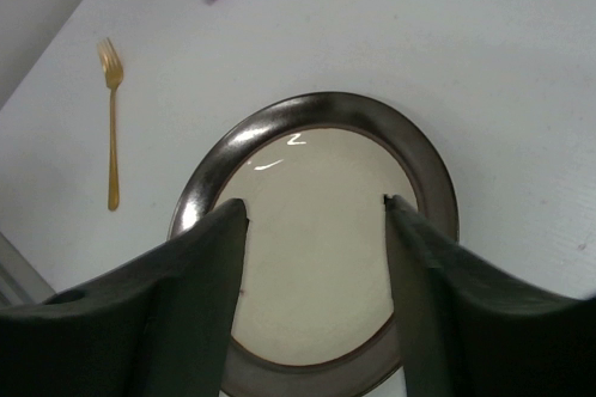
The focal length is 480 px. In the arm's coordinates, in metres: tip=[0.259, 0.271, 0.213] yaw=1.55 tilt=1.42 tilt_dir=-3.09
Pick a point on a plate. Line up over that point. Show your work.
Plate: pixel (317, 252)
Where the gripper would land: (440, 315)
Gap right in the image ≈ -0.084 m
Gap up in the image ≈ 0.051 m
Image right, in the arm's axes = (cos(yaw), sin(yaw)) = (cos(1.55), sin(1.55)) = (0.021, 1.000)
Image up, in the arm's axes = (-sin(yaw), cos(yaw)) = (-1.000, 0.021)
Move = gap right × image right + gap up × image up = -0.084 × (0.021, 1.000) + 0.051 × (-1.000, 0.021) = (-0.053, -0.083) m
Target = tip + move = (0.259, 0.271) + (-0.053, -0.083) = (0.206, 0.188) m
Distance to move = √((-0.053)² + (-0.083)²) = 0.098 m
Already lined up (within 0.02 m)? 0.098 ≥ 0.02, so no
